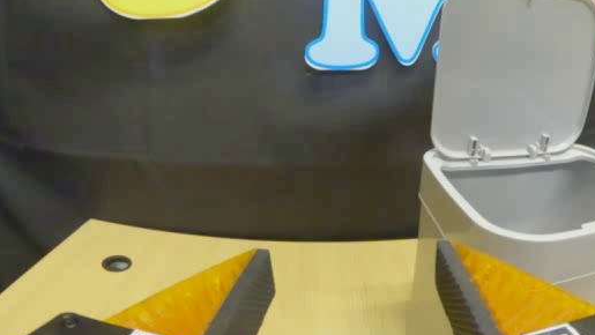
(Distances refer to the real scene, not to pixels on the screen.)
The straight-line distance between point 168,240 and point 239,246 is 149 mm.
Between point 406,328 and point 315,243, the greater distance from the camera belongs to point 315,243.
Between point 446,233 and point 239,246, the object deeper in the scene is point 239,246.
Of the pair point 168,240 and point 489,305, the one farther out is point 168,240.
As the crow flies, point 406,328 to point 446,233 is 275 mm.
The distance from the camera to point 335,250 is 710 mm.
